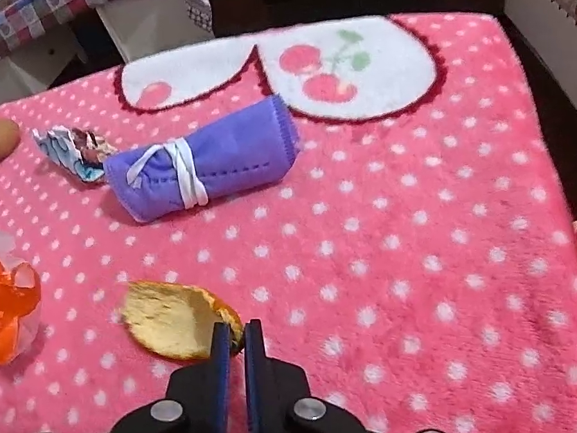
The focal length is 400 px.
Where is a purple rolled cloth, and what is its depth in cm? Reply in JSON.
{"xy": [203, 179], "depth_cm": 18.5}
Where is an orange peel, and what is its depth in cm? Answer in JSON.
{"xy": [177, 327], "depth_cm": 15.4}
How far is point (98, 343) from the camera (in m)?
0.169
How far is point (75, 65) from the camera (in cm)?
177.3
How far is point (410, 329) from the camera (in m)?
0.129
